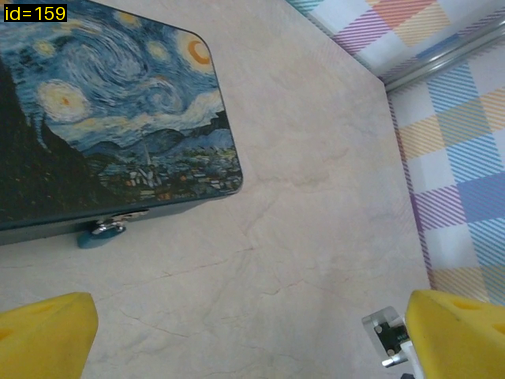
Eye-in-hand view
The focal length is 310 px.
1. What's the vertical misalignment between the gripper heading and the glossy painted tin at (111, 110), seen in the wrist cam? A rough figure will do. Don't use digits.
Up by four centimetres.
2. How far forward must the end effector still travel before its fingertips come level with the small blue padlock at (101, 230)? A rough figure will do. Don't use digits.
Nine centimetres.
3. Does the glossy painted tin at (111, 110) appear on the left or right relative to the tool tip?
Left.
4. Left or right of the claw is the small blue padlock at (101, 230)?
Left.
